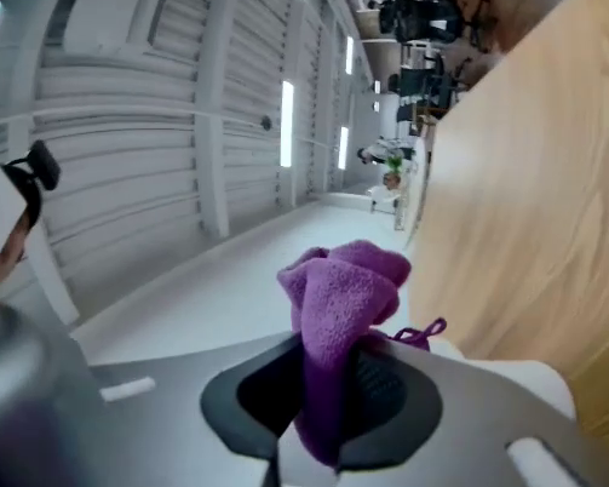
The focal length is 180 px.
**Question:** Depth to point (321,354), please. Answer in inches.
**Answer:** Around 3.2 in.

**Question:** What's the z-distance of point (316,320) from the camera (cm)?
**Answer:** Around 8.5 cm.

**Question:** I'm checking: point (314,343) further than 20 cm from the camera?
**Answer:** Nope.

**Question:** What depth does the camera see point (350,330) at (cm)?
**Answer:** Around 7.8 cm.

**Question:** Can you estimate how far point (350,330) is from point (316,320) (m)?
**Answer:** Around 0.017 m.

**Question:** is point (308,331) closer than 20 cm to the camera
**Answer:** Yep.

